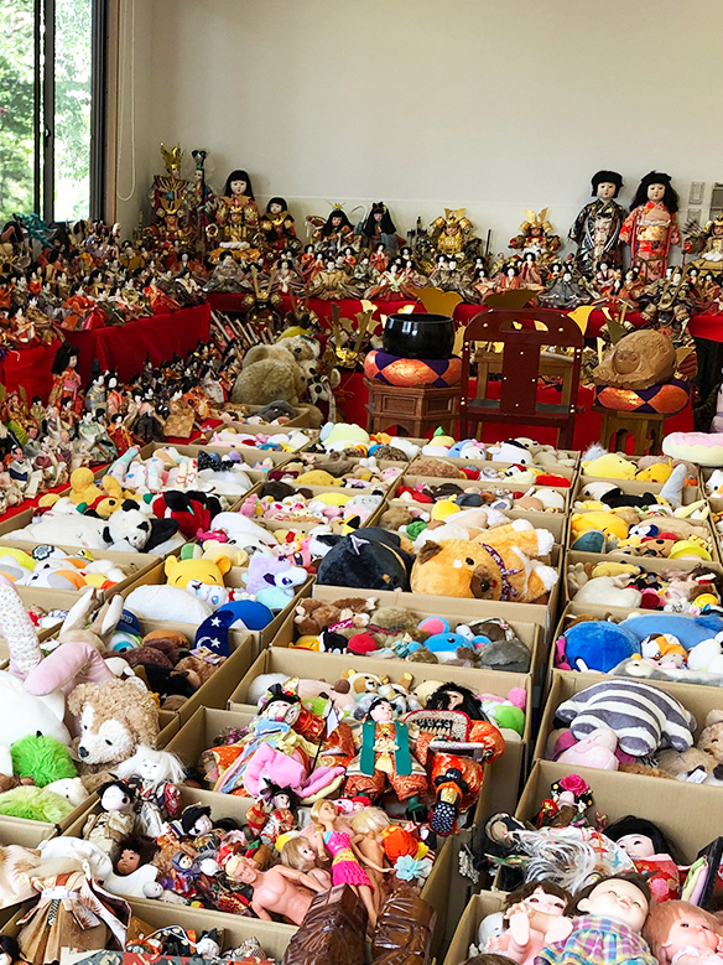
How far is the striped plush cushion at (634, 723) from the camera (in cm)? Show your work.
Endpoints: (560, 703), (693, 743)
Actual size ≈ 30.7 cm
Size in pixels = √((693 - 560)² + (743 - 703)²) = 139 px
Focal length ≈ 1270 px
Distance from the camera = focal length · actual size / size in pixels = 1270 · 30.7 / 139 = 280.5 cm
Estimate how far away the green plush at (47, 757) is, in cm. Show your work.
Endpoints: (12, 759), (73, 759)
Actual size ≈ 12.7 cm
Size in pixels = 73 - 12 = 61 px
Distance from the camera = focal length · actual size / size in pixels = 1270 · 12.7 / 61 = 264.4 cm
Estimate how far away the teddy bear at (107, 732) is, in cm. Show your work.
Endpoints: (111, 679), (111, 770)
Actual size ≈ 19.4 cm
Size in pixels = 770 - 679 = 91 px
Distance from the camera = focal length · actual size / size in pixels = 1270 · 19.4 / 91 = 270.7 cm
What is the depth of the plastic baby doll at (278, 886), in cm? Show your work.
Endpoints: (225, 865), (329, 885)
Actual size ≈ 19.0 cm
Size in pixels = √((329 - 225)² + (885 - 865)²) = 106 px
Distance from the camera = focal length · actual size / size in pixels = 1270 · 19.0 / 106 = 227.6 cm
